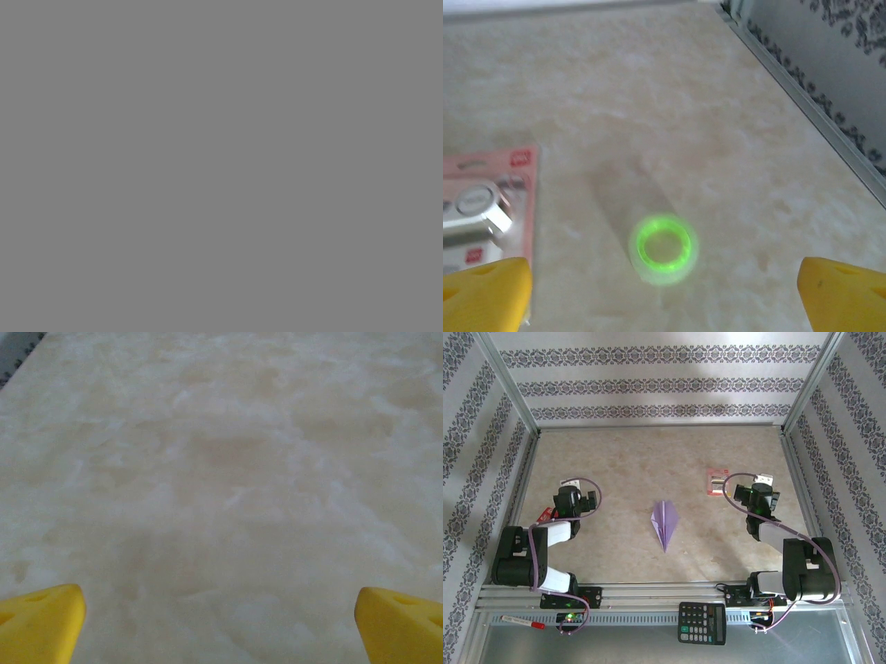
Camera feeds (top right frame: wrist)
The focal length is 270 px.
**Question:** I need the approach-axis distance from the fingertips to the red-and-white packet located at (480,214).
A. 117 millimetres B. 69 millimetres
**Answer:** B.

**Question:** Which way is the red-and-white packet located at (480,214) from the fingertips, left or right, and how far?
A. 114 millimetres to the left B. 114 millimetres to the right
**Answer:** A.

